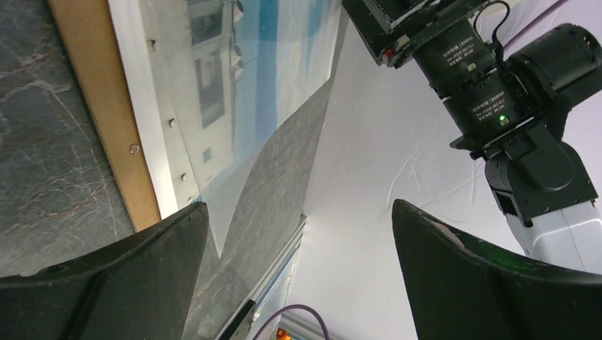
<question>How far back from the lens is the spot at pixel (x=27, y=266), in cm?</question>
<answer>Close to 12.6 centimetres.</answer>
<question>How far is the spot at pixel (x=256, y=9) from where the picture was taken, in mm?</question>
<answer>That's 201 millimetres.</answer>
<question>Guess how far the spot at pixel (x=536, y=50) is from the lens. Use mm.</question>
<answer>The camera is 276 millimetres from the spot at pixel (x=536, y=50).</answer>
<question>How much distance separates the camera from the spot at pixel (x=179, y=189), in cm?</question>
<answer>Somewhere near 19.8 centimetres.</answer>
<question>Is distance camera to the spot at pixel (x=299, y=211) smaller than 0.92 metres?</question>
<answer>yes</answer>
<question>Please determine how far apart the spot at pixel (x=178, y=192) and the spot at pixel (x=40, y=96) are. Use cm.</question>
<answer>Just about 9.9 centimetres.</answer>
